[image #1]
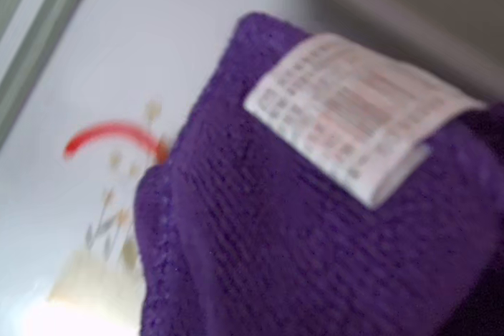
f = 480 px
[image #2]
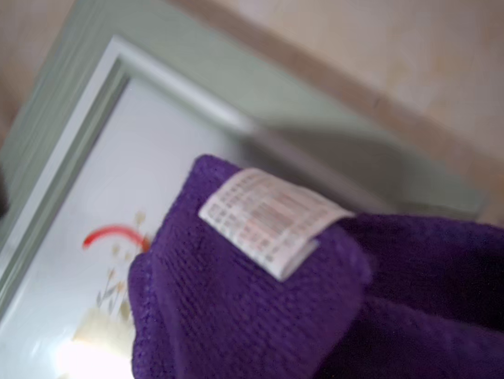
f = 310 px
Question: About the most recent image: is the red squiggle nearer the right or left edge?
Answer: left

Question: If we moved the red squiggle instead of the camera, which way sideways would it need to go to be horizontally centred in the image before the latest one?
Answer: right

